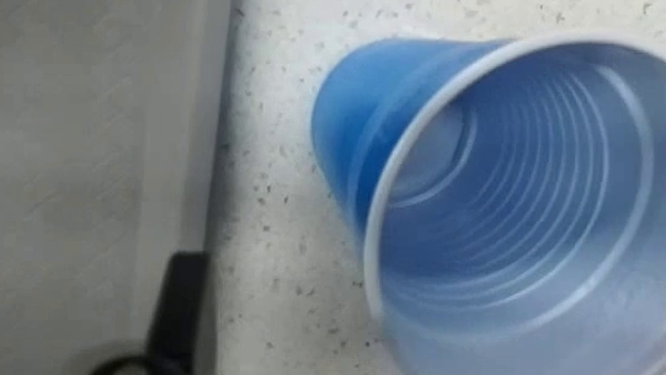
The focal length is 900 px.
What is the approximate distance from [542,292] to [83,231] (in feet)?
0.474

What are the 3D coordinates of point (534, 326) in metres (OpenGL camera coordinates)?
(0.054, -0.037, -0.242)

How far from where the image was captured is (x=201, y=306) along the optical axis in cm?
13.7

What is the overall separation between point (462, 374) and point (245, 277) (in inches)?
4.32

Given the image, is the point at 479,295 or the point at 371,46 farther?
the point at 371,46

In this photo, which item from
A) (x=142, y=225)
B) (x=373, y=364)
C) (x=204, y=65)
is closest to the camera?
(x=204, y=65)

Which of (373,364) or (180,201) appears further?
(373,364)

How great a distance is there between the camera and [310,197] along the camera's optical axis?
0.308 meters

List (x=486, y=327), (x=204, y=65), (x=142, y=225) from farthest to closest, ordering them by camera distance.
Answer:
1. (x=142, y=225)
2. (x=204, y=65)
3. (x=486, y=327)

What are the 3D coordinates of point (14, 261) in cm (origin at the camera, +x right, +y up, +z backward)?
(-10.3, -2.4, -28.6)

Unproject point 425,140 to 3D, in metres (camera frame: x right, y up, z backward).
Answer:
(0.031, 0.016, -0.302)

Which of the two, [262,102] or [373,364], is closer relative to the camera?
[262,102]

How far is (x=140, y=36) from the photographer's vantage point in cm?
27.4

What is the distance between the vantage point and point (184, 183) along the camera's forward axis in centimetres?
27.7

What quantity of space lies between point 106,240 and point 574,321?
14.8 cm

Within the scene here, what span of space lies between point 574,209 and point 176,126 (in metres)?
0.120

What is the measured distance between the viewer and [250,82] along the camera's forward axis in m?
0.290

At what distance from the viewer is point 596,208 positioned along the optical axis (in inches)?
9.76

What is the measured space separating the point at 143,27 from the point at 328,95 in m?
0.061

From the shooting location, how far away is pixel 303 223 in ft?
1.019

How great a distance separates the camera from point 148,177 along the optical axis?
28.8 cm

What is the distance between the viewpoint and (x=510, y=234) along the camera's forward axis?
0.906ft

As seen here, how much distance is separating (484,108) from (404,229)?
0.158ft
